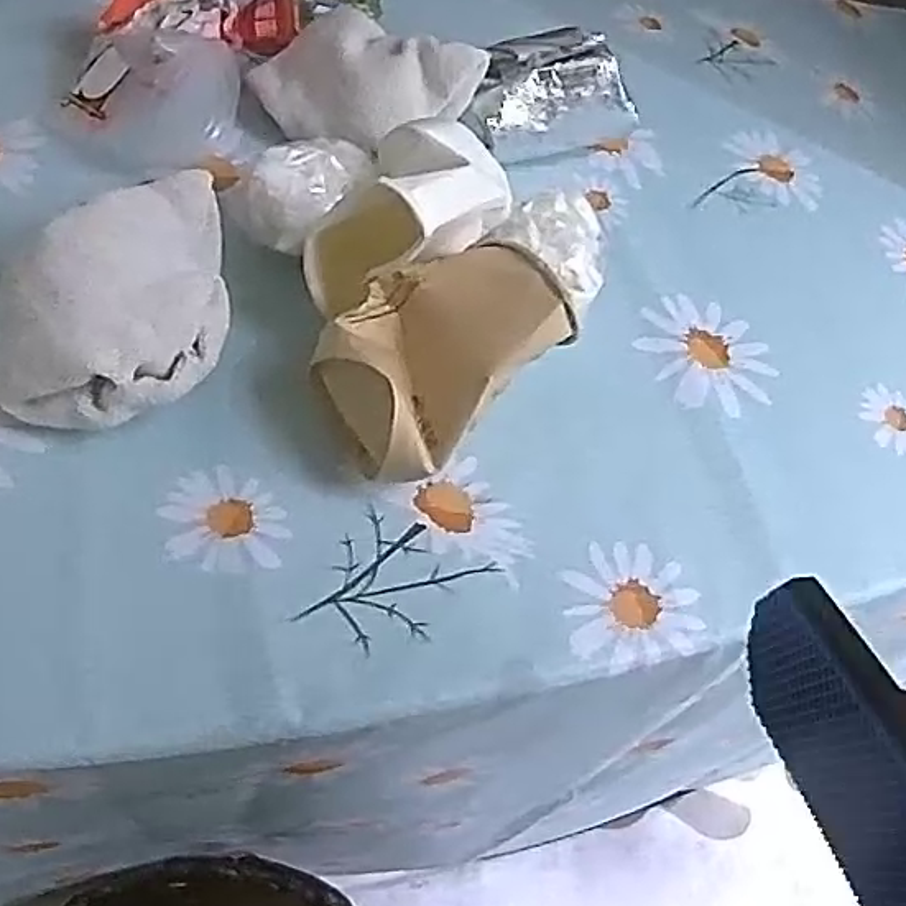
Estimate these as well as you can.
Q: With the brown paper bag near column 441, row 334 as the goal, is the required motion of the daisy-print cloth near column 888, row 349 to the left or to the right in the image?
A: left
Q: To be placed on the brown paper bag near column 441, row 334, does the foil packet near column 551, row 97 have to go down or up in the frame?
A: down
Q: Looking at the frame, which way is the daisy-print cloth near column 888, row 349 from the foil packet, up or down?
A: down
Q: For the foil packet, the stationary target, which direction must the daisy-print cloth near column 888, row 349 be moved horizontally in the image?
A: left
